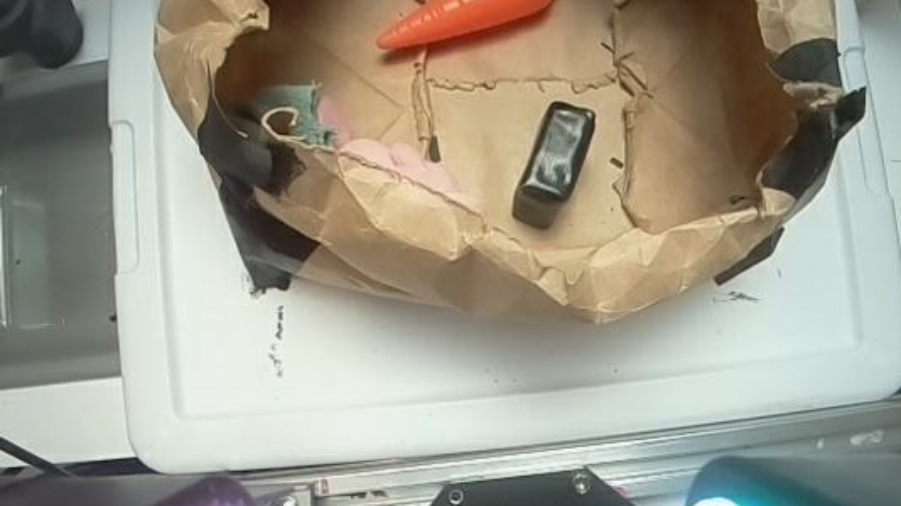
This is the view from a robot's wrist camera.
To pick up the black box, how wide is it across? Tell me briefly. Answer: The black box: about 2.3cm.
How long would the black box be if I held it up to a ruler? Tell me briefly. Answer: It's about 5.7cm long.
Kindly provide the distance between the basket at (x=453, y=247) and the black box at (x=554, y=162). Tell me briefly. Answer: approx 10.3cm
